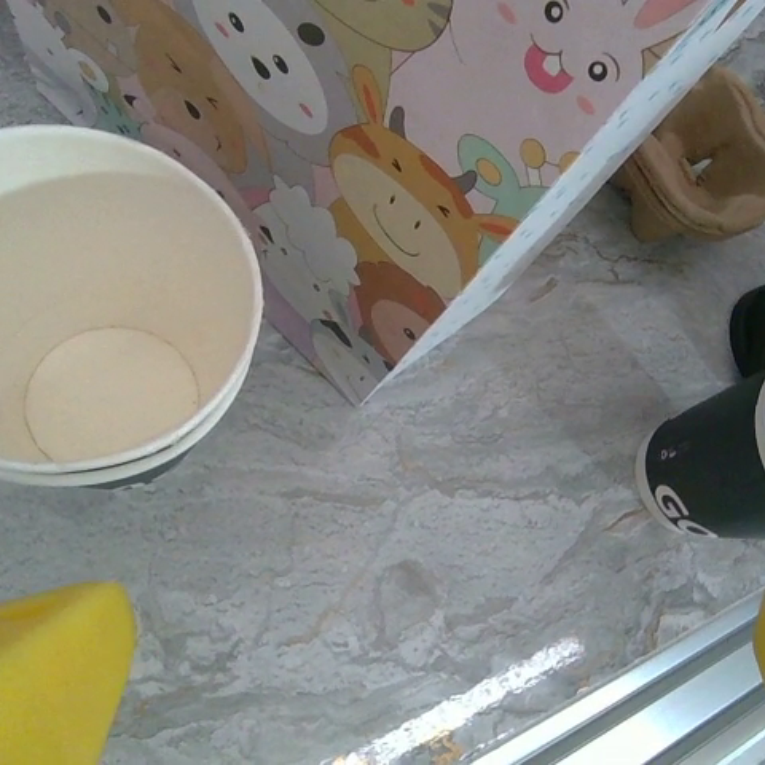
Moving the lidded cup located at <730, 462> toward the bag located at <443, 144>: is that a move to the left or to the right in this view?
Left

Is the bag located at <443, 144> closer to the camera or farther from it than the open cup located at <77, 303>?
Closer

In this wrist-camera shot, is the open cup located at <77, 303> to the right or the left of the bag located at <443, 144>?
Left

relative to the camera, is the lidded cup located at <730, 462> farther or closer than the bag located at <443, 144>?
Farther

